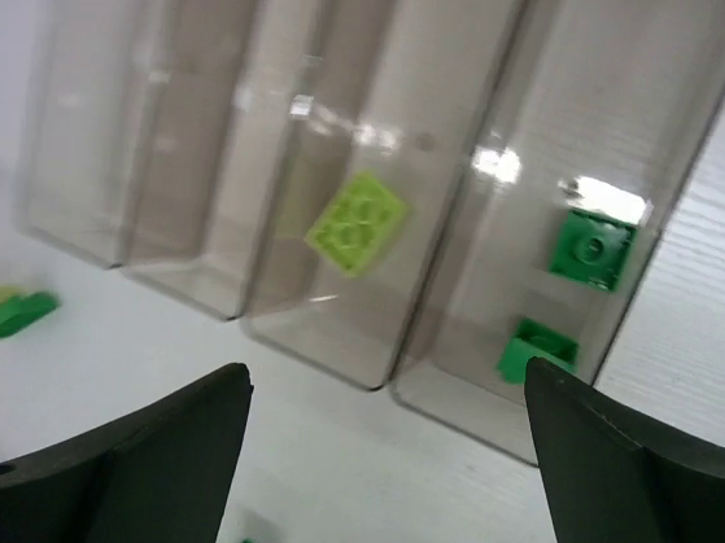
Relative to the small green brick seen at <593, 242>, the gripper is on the left.
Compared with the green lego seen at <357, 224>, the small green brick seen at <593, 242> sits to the right in the photo.
